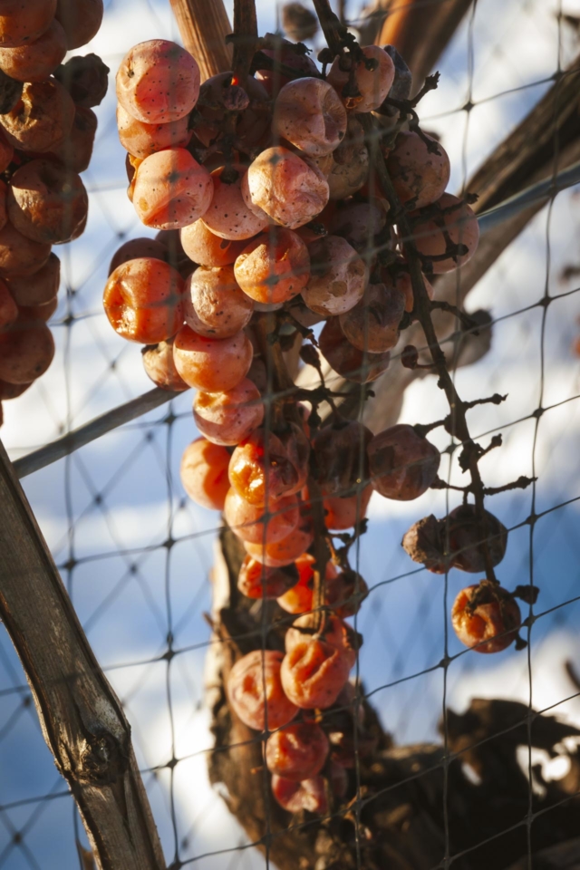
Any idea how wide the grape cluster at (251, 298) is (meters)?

Roughly 0.062 m.

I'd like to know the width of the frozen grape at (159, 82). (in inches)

Approximately 0.5 in.

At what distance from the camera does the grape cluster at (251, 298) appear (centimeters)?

Its depth is about 22.6 cm.

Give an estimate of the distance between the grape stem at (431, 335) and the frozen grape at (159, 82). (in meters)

I'd say 0.070 m.

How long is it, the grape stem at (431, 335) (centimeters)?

It's about 11.1 cm long.

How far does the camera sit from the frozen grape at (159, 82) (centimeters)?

It's 20.5 cm away.

